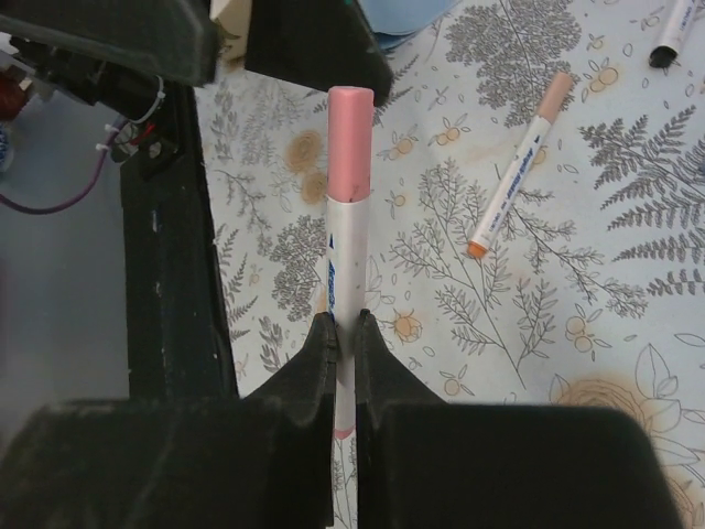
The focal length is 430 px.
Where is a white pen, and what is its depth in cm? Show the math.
Pixel: (490, 223)
Edge pixels: (473, 257), (566, 74)
Apparent size = sqrt((566 - 473)^2 + (257 - 74)^2) = 205 px
Physical size: about 12.4 cm
Depth = focal length * physical size / apparent size = 430 * 12.4 / 205 = 26.0 cm
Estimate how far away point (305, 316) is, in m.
0.326
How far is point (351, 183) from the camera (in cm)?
11.9
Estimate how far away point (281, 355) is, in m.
0.329
